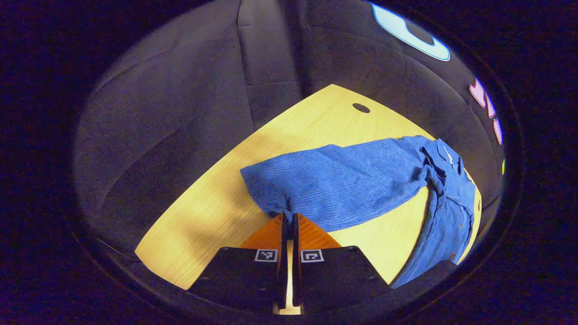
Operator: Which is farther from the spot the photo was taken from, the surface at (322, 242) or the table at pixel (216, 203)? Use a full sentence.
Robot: Between the surface at (322, 242) and the table at pixel (216, 203), the one lying at greater depth is the table at pixel (216, 203).
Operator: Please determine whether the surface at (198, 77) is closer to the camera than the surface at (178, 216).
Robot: no
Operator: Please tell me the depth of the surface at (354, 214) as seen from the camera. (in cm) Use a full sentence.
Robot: The camera is separated from the surface at (354, 214) by 16.1 cm.
